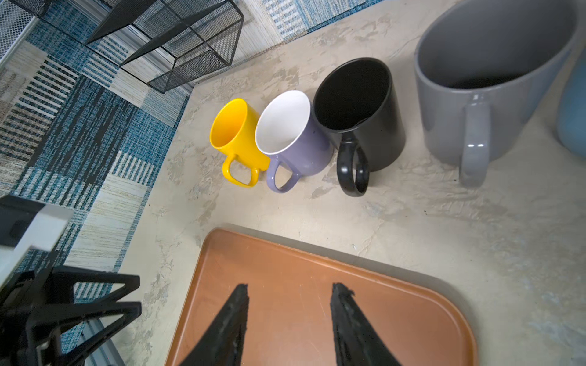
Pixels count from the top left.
If the gripper's shell got scuffed by the black mug seen at (355, 111), which side, right or left in the camera's view, would the scuff most likely be on? Answer: right
From the camera's view, the space between the lavender mug seen at (277, 127) and the grey mug seen at (493, 50) lies on which side of the grey mug seen at (493, 50), left or right? Answer: left
Suppose the grey mug seen at (493, 50) stays put and the yellow mug seen at (233, 141) is blown away from it. Would the yellow mug seen at (233, 141) drift to the right in the photo? Answer: no
Which way should the gripper move sideways to back away from the yellow mug seen at (233, 141), right or left, from the camera's view? Answer: right
If this image were a map with north pointing up, which of the lavender mug seen at (277, 127) or the grey mug seen at (493, 50) would lie further north? Answer: the grey mug
If a sonar at the camera pinged, whose echo would come back first, the grey mug seen at (493, 50) or the yellow mug seen at (233, 141)? Answer: the grey mug
